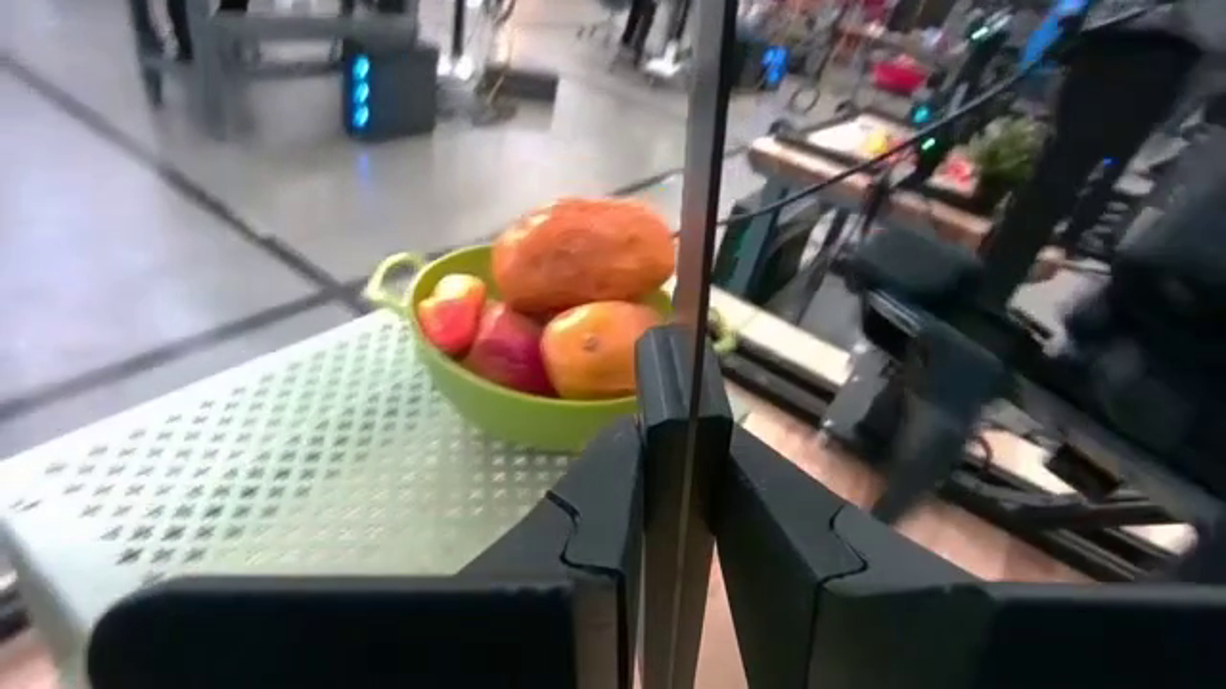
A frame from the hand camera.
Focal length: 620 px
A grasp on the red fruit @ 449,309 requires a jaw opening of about 3.2 cm.
